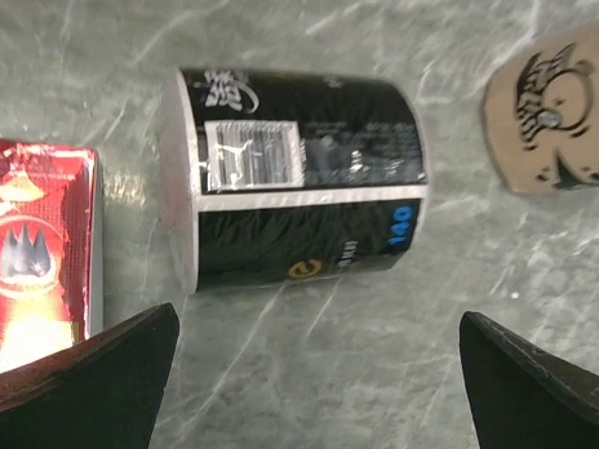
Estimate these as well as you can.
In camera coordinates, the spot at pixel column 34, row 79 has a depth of 10 inches.
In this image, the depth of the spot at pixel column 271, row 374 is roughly 12 inches.
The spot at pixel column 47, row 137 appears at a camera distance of 10 inches.
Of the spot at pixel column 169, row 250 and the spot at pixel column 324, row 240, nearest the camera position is the spot at pixel column 324, row 240.
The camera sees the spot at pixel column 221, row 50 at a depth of 12 inches.
